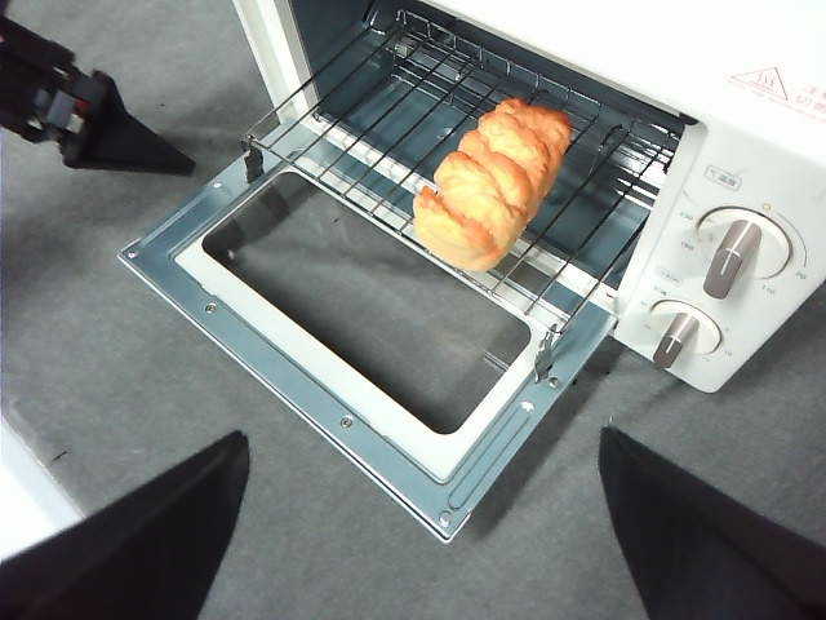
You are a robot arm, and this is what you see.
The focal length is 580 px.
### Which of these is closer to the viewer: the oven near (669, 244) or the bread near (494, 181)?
The oven.

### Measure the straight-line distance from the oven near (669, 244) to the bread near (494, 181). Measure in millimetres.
About 95 mm.

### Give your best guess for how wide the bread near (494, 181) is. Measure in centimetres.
About 5.5 cm.

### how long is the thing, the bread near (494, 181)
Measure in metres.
About 0.100 m.

